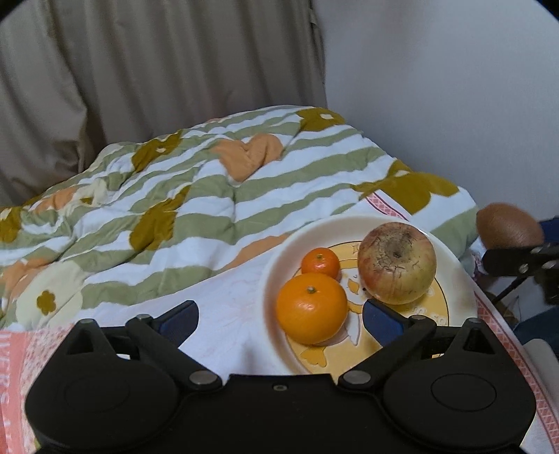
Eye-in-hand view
Input: What depth would a depth sensor at the camera report for the flowered quilt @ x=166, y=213? Roughly is fine.
Output: ~61 cm.
Input: Does the orange @ x=311, y=303 fit in 14 cm of space side to side? Write 1 for yes and 0 for no.
Output: 1
